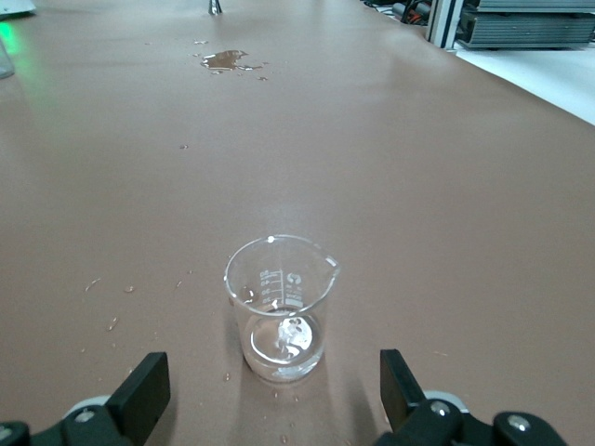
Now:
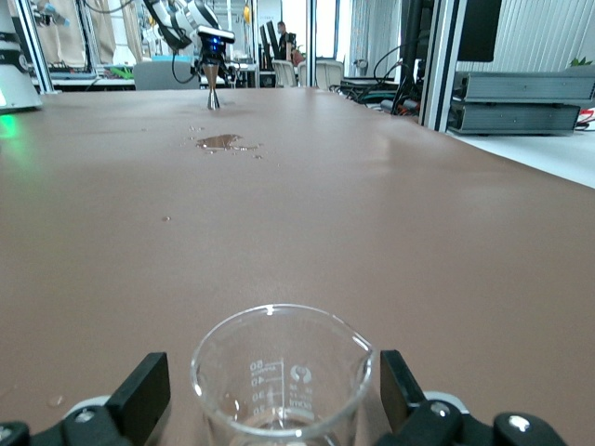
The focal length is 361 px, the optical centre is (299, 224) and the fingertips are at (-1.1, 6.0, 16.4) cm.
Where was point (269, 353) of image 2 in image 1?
[272, 265]
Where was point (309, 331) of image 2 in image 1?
[298, 252]
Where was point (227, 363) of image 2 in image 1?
[245, 273]
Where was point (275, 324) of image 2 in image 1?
[275, 248]
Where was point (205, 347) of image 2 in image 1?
[231, 265]
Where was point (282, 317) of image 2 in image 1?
[280, 243]
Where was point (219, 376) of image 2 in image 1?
[241, 280]
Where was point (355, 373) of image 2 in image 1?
[326, 279]
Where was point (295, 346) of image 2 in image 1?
[289, 261]
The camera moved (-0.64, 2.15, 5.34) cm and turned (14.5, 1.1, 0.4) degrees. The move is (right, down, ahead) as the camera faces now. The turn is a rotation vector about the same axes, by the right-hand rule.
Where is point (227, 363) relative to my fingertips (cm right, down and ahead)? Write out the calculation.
Same point in image 1: (245, 273)
Lens distortion: small
Without the rotation = (245, 273) rotated by (-14.5, -1.1, -0.4) degrees = (234, 372)
Disparity in y = 372 - 363 = 9 px, too small to triangulate
Depth by eye ≈ 16.8 cm
Right of the camera = (x - centre x) · depth / focal length = (227 - 299) · 16.8 / 361 = -3.4 cm
Down from the camera = (y - centre y) · depth / focal length = (363 - 224) · 16.8 / 361 = 6.5 cm
From the fingertips = (right, down, depth) - fingertips = (-3.4, 6.5, 16.8) - (-1.1, 6.0, 16.4) = (-2.3, 0.5, 0.4) cm
Would the fingertips close on that exact spot? maybe
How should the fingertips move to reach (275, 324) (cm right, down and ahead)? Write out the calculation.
Same point in image 1: (275, 248)
Lens distortion: small, but the parallax is too slight for a reliable depth
Depth by eye ≈ 18.4 cm
Right of the camera = (x - centre x) · depth / focal length = (275 - 299) · 18.4 / 361 = -1.2 cm
Down from the camera = (y - centre y) · depth / focal length = (324 - 224) · 18.4 / 361 = 5.1 cm
From the fingertips = (right, down, depth) - fingertips = (-1.2, 5.1, 18.4) - (-1.1, 6.0, 16.4) = (-0.1, -0.9, 2.0) cm
Would the fingertips close on that exact spot? no
